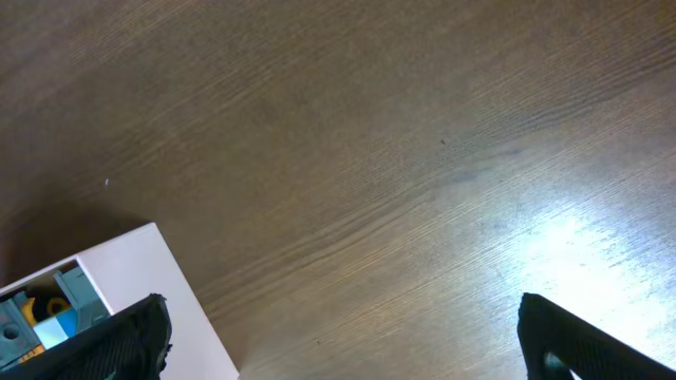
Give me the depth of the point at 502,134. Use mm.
326

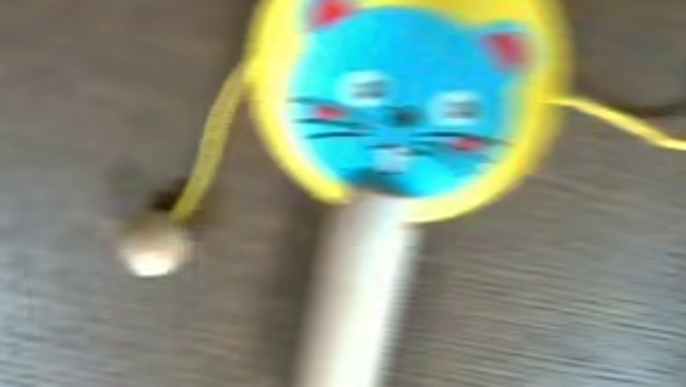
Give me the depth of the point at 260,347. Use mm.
153

